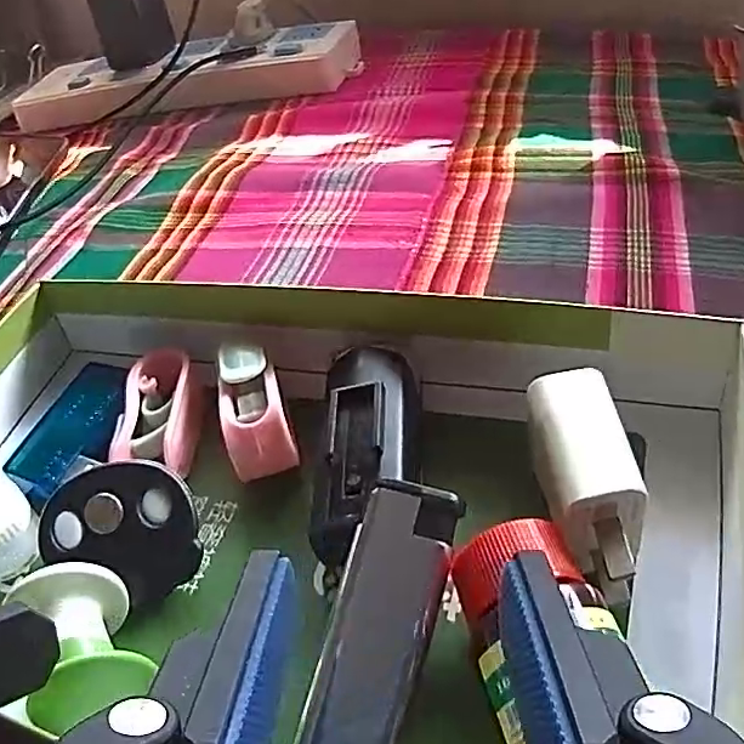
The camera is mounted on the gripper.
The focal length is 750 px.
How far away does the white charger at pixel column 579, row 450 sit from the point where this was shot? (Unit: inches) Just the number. 7
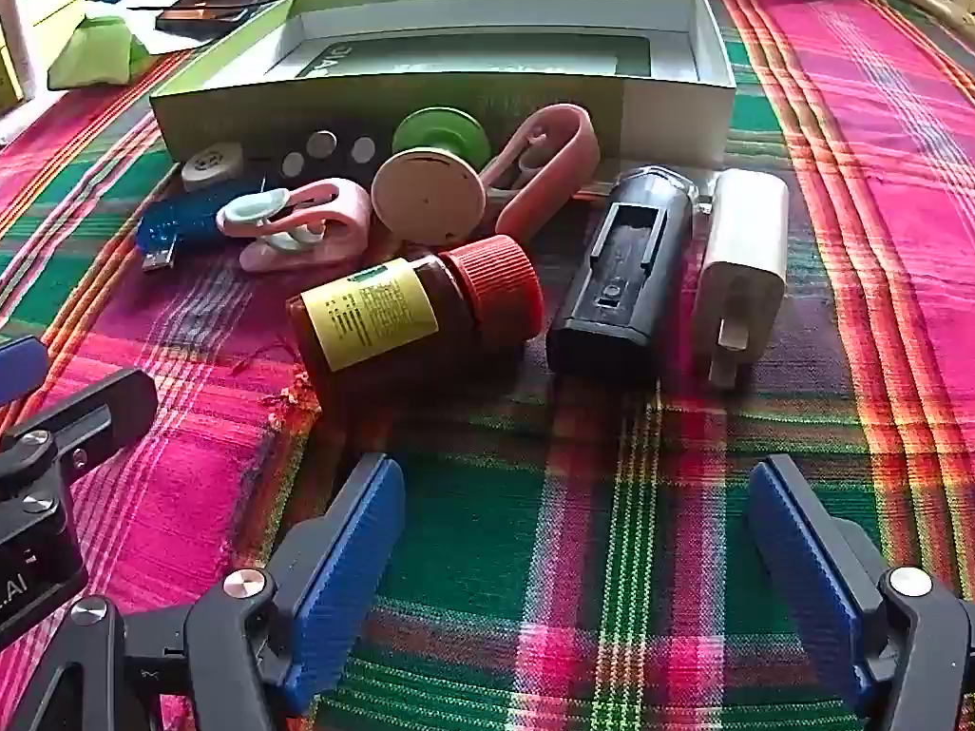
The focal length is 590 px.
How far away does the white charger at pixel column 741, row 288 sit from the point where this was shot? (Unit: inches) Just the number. 5
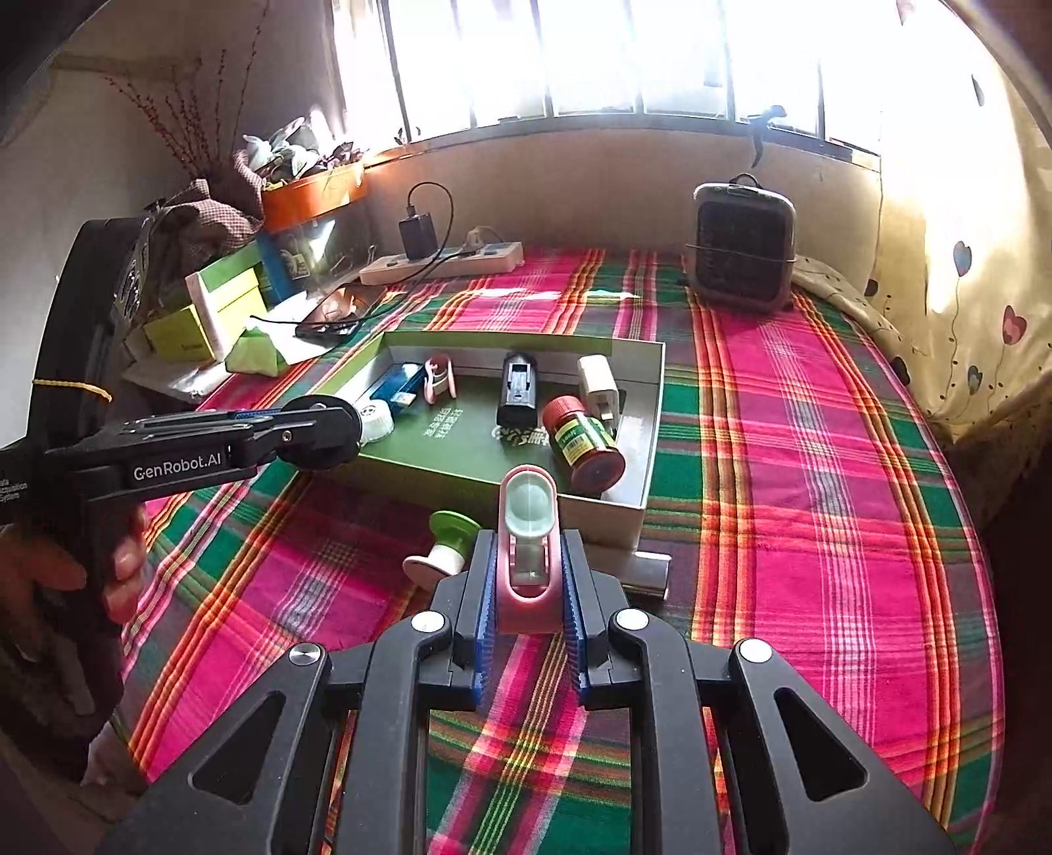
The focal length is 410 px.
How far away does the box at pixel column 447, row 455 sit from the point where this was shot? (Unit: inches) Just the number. 10
